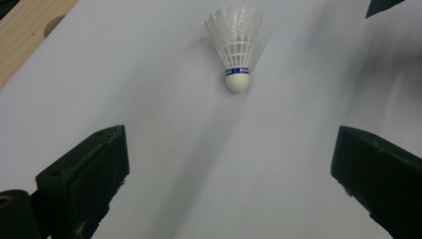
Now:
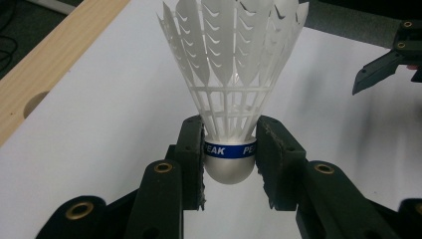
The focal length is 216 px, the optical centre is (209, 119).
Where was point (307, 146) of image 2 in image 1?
[307, 77]
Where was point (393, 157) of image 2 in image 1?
[387, 92]
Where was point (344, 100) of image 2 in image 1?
[351, 37]
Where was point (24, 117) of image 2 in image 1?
[44, 37]
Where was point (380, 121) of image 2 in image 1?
[382, 60]
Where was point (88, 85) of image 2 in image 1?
[103, 9]
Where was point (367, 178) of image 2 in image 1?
[359, 108]
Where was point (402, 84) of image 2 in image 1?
[413, 25]
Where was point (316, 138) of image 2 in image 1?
[317, 70]
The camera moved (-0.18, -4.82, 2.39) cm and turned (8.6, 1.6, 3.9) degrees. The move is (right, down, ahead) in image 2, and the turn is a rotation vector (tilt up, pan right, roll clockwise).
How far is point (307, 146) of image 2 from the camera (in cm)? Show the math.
In image 1: (307, 77)
Lens distortion: small
With the camera's turn undone = (307, 77) rotated by (-8.6, -1.6, -3.9) degrees = (296, 104)
Disparity in y = 104 - 146 = -42 px
Pixels from centre = 104 - 119 = -15 px
Depth = (focal length * move down - pixels from centre * move ahead) / disparity = (216 * (-4.82) - (-15) * 2.39) / (-42) = (-1041.12 - (-35.85)) / (-42) = -1005.27 / (-42) = 23.9 cm
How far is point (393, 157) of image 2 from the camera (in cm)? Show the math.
In image 1: (387, 92)
Lens distortion: small
With the camera's turn undone = (387, 92) rotated by (-8.6, -1.6, -3.9) degrees = (374, 113)
Disparity in y = 113 - 157 = -44 px
Pixels from centre = 113 - 119 = -6 px
Depth = (focal length * move down - pixels from centre * move ahead) / disparity = (216 * (-4.82) - (-6) * 2.39) / (-44) = (-1041.12 - (-14.34)) / (-44) = -1026.78 / (-44) = 23.3 cm
